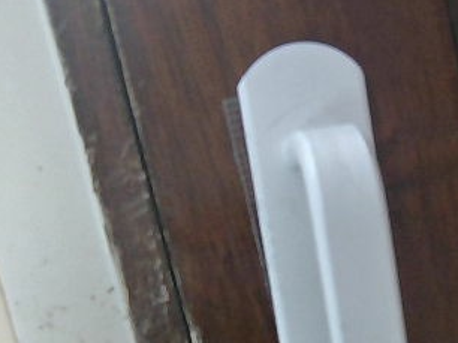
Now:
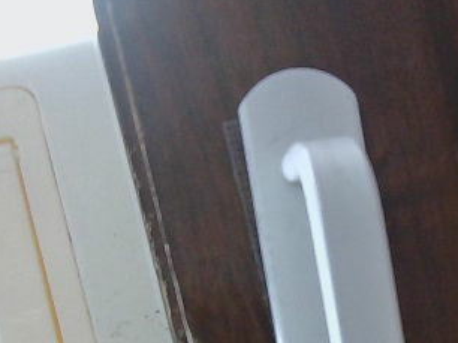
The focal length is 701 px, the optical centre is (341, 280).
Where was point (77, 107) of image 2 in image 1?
out of view
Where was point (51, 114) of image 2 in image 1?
out of view
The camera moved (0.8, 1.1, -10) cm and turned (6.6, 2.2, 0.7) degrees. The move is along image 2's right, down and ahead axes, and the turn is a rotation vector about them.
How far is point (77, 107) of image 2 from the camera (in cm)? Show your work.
Same point in image 1: out of view, so can't triangulate
Depth ≈ 26.8 cm
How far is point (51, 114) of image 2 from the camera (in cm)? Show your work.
Same point in image 1: out of view, so can't triangulate
Depth ≈ 26.6 cm
